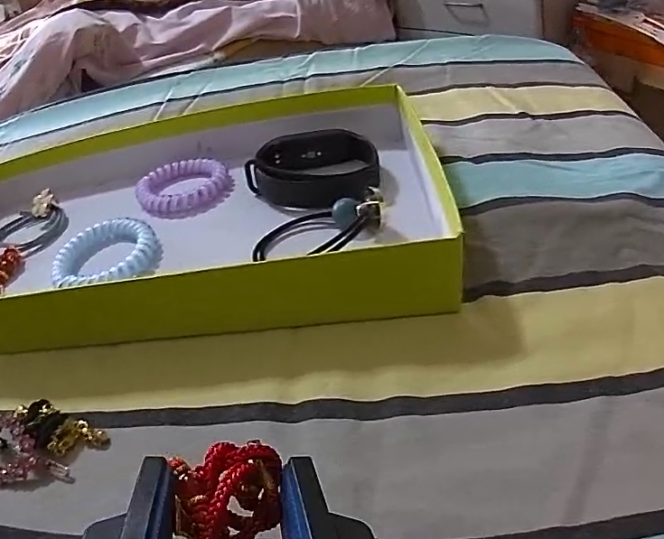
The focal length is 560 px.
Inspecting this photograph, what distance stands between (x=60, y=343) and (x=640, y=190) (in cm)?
28.2

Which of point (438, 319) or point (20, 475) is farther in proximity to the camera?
point (438, 319)

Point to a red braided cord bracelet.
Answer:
[226,498]

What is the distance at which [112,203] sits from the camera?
29.8 cm

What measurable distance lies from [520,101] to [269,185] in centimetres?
18.9

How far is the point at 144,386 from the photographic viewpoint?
0.192 m

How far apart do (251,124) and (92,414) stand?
7.53 inches

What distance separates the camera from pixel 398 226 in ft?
0.812

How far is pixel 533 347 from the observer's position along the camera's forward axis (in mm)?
187

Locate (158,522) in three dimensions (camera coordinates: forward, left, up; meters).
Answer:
(0.090, 0.030, -0.046)

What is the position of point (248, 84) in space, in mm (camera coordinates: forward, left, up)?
(423, 61, 148)

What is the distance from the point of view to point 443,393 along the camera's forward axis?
177 millimetres

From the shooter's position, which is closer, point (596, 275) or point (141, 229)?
point (596, 275)

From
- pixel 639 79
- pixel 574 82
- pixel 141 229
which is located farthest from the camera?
pixel 639 79

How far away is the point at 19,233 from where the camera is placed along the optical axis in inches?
11.63

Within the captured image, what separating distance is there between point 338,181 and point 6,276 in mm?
175

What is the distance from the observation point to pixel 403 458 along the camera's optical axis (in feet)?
0.522

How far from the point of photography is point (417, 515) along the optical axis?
14.4 centimetres
